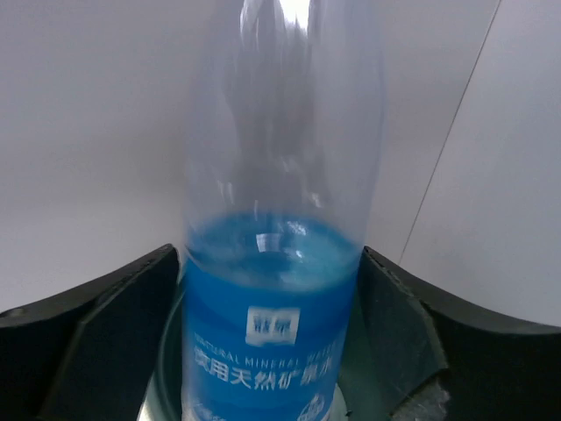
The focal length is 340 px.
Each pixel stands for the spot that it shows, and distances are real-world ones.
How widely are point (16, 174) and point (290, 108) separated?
0.719 feet

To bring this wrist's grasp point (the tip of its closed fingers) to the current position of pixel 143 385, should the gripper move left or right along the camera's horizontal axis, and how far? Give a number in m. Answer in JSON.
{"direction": "left", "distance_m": 0.040}

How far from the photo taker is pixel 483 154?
0.313 meters

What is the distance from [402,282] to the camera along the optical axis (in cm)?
10.1

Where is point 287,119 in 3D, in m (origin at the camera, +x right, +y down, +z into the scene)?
(0.006, -0.081, 0.289)

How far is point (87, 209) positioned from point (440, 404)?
0.306 metres

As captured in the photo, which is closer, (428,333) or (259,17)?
(428,333)

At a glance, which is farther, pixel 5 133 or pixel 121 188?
pixel 121 188

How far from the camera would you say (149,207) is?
1.032 ft

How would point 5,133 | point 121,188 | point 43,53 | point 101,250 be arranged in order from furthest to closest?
point 101,250, point 121,188, point 5,133, point 43,53

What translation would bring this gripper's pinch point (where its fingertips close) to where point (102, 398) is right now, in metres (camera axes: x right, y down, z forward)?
(-0.040, 0.031, -0.060)

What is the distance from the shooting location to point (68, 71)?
22.5 centimetres

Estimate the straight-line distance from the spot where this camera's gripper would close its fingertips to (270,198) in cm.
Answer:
18.3

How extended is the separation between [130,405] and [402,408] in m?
0.081

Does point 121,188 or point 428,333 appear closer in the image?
point 428,333

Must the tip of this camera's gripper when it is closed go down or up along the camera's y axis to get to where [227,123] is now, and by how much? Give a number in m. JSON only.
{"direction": "up", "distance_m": 0.092}

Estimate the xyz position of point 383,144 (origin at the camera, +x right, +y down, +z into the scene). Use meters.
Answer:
(0.102, -0.071, 0.339)

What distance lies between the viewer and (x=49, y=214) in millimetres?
290

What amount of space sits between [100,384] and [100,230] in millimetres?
261

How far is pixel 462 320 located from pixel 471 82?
312 mm

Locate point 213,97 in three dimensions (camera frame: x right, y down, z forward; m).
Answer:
(-0.052, -0.091, 0.265)

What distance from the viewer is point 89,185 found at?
0.928 feet

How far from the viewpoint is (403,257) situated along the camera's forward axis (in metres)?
0.481

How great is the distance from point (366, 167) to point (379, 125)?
0.149 feet

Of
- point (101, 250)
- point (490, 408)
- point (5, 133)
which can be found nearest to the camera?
point (490, 408)

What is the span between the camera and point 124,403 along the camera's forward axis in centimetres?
10.1

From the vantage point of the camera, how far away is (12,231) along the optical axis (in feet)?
0.957
